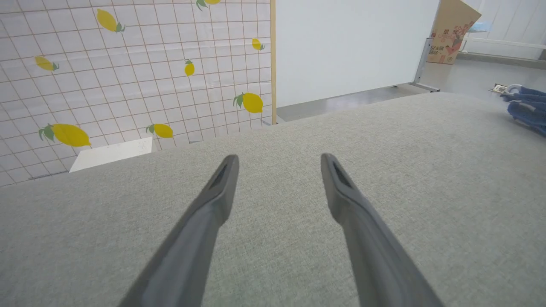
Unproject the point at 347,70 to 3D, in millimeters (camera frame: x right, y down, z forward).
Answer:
(418, -407, 1135)

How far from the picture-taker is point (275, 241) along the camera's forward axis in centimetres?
15.6

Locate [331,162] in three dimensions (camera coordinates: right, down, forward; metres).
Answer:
(0.029, 0.008, 0.102)

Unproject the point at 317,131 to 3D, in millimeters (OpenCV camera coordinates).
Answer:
(67, -20, 307)

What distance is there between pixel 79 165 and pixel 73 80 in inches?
9.69

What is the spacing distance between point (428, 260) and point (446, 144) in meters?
0.191

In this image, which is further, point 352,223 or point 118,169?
point 118,169

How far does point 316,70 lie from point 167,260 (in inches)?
43.66

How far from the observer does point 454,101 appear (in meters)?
0.406

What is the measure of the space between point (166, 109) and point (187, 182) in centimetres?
57.6

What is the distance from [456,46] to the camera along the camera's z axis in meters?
2.046

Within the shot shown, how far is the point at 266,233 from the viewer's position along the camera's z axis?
0.530 feet

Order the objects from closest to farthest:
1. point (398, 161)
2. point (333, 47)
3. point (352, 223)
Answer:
point (352, 223), point (398, 161), point (333, 47)

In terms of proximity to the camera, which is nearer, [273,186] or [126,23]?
[273,186]

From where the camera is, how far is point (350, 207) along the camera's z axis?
7.8cm

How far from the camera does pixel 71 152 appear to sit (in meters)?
0.645

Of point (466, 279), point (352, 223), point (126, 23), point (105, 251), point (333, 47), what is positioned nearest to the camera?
point (352, 223)

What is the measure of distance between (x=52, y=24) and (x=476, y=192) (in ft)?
2.847

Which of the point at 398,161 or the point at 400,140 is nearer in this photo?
the point at 398,161

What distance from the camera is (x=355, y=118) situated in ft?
1.116

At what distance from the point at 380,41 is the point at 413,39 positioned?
0.902 feet

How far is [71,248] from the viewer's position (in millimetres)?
152

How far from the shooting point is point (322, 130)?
309 millimetres
